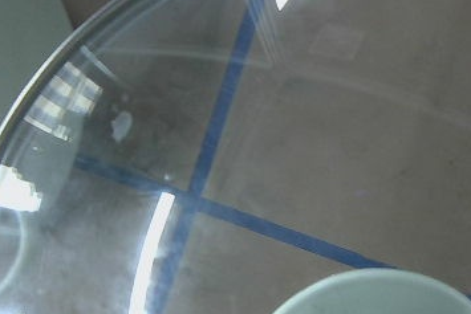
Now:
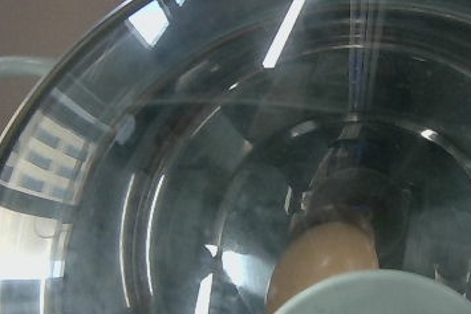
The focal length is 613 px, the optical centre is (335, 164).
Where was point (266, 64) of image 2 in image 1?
out of view
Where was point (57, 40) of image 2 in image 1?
out of view
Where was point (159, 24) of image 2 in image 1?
out of view
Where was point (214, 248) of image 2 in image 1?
out of view
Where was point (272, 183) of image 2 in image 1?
out of view
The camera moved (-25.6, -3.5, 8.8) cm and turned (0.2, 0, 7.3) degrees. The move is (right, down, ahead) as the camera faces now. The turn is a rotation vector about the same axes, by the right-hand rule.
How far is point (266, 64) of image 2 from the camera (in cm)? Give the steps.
Match in image 1: out of view, so can't triangulate
Estimated depth ≈ 22.4 cm
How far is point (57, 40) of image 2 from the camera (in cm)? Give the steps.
Match in image 1: out of view, so can't triangulate
Estimated depth ≈ 30.7 cm
